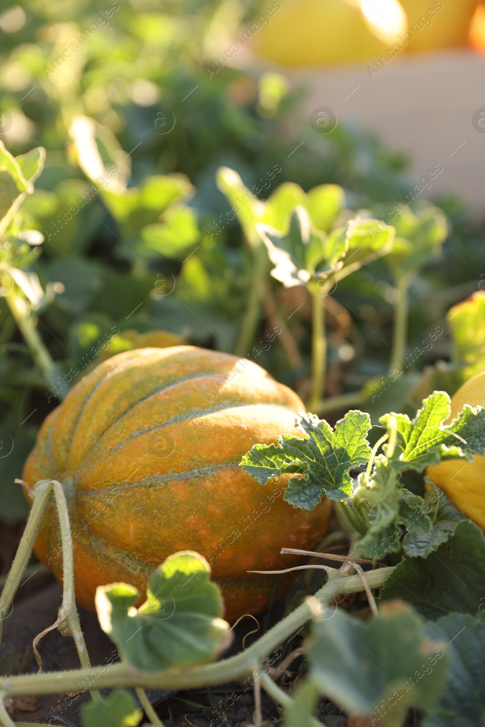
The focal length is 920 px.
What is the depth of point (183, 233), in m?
0.817
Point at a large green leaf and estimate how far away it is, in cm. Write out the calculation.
Position in the image: (166, 616)
Opposite edges: (106, 631), (221, 602)
Apparent size = sqrt((221 - 106)^2 + (631 - 602)^2) = 119 px
True size ≈ 6.0 cm
Depth = focal length * true size / apparent size = 920 * 6.0 / 119 = 46.4 cm
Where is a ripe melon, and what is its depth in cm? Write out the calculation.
Position in the image: (172, 472)
Opposite edges: (41, 429), (326, 525)
Apparent size = sqrt((326 - 41)^2 + (525 - 429)^2) = 301 px
True size ≈ 18.6 cm
Depth = focal length * true size / apparent size = 920 * 18.6 / 301 = 56.9 cm
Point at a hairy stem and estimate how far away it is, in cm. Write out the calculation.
Position in the image: (69, 580)
Opposite edges: (56, 480), (95, 700)
Apparent size = sqrt((95 - 56)^2 + (700 - 480)^2) = 223 px
True size ≈ 12.4 cm
Depth = focal length * true size / apparent size = 920 * 12.4 / 223 = 51.2 cm
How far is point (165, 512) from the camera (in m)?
0.543
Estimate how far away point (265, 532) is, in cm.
56.0
